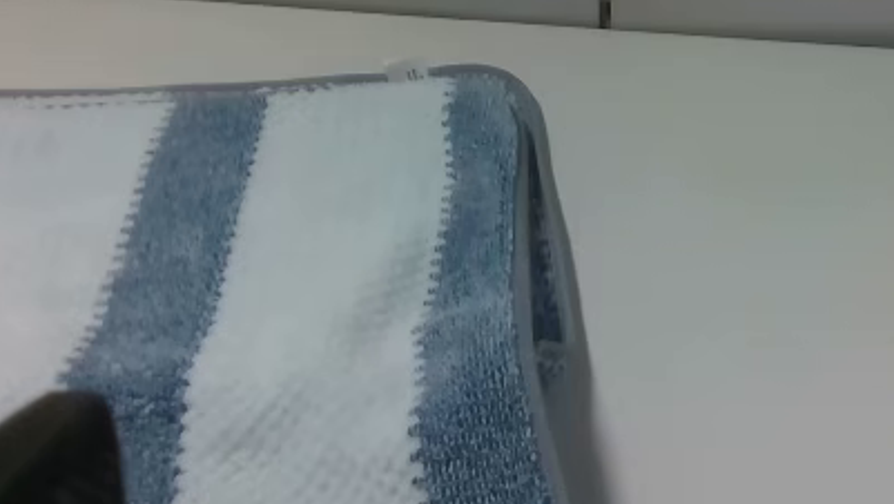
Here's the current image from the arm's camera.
[request] Robot, how far are your fingertips from the towel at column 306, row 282?
A. 43 cm B. 69 cm
[reply] A
